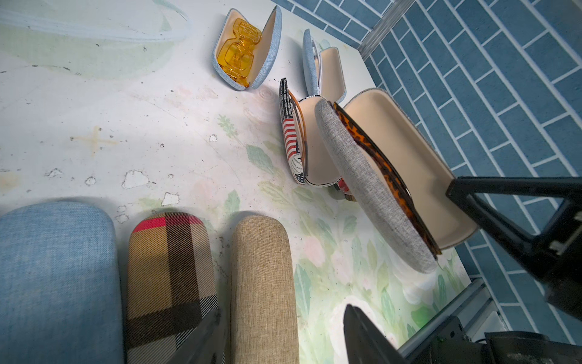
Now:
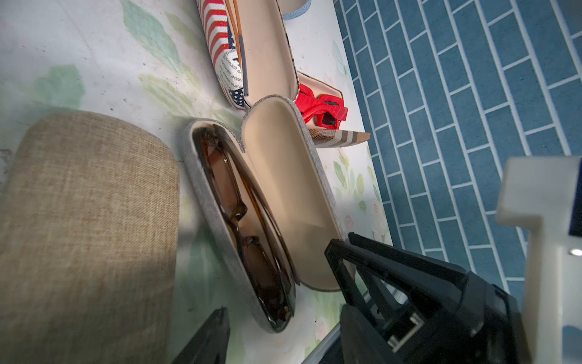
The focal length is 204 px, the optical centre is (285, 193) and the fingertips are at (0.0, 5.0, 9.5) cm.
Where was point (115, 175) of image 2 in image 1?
[267, 244]
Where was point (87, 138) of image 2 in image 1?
[255, 229]
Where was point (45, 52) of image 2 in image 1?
[225, 187]
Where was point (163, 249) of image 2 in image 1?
[289, 278]
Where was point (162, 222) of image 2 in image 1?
[287, 264]
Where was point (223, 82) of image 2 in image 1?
[292, 170]
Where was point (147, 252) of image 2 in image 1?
[284, 280]
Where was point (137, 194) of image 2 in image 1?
[276, 252]
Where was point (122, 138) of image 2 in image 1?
[266, 225]
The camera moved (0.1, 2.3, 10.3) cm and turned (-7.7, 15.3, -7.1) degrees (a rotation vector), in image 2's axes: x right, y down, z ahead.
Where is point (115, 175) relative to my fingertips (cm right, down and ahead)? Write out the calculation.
Same point in image 1: (267, 244)
Lens distortion: small
Without the rotation = (267, 244) rotated by (7.7, -15.3, 7.1) degrees = (206, 212)
Parallax in x = 206 - 115 = 91 px
Pixels from centre = 206 - 285 = -79 px
Depth = (focal length · move right - pixels from centre · move ahead) / parallax = (204 · 0.1 - (-79) · 10.3) / 91 = (20.4 - (-813.7)) / 91 = 834.1 / 91 = 9.2 cm
Right of the camera = (x - centre x) · depth / focal length = (115 - 285) · 9.2 / 204 = -7.7 cm
Down from the camera = (y - centre y) · depth / focal length = (175 - 193) · 9.2 / 204 = -0.8 cm
From the fingertips = (right, down, depth) - fingertips = (-7.7, -0.8, 9.2) - (0.0, 5.0, 9.5) = (-7.7, -5.8, -0.3) cm
Would the fingertips close on that exact spot? no
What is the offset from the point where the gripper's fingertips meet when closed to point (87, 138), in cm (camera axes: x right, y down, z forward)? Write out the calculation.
Same point in image 1: (255, 229)
Lens distortion: small
Without the rotation = (255, 229) rotated by (7.7, -15.3, 7.1) degrees = (194, 195)
Parallax in x = 194 - 87 = 107 px
Pixels from centre = 194 - 285 = -91 px
Depth = (focal length · move right - pixels from centre · move ahead) / parallax = (204 · 0.1 - (-91) · 10.3) / 107 = (20.4 - (-937.3)) / 107 = 957.7 / 107 = 9.0 cm
Right of the camera = (x - centre x) · depth / focal length = (87 - 285) · 9.0 / 204 = -8.7 cm
Down from the camera = (y - centre y) · depth / focal length = (138 - 193) · 9.0 / 204 = -2.4 cm
From the fingertips = (right, down, depth) - fingertips = (-8.7, -2.4, 9.0) - (0.0, 5.0, 9.5) = (-8.7, -7.4, -0.5) cm
Would the fingertips close on that exact spot? no
